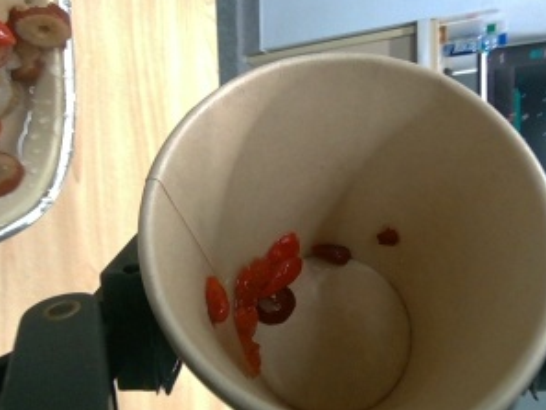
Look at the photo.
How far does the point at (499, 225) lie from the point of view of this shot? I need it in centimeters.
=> It's about 7.9 centimeters away.
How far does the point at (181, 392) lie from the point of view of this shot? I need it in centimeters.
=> It's about 41.1 centimeters away.
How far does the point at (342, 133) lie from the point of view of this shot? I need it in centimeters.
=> It's about 10.2 centimeters away.
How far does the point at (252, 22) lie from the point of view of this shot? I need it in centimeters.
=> It's about 158.2 centimeters away.
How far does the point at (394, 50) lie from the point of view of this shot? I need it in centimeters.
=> It's about 134.9 centimeters away.
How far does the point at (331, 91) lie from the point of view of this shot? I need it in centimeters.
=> It's about 9.2 centimeters away.
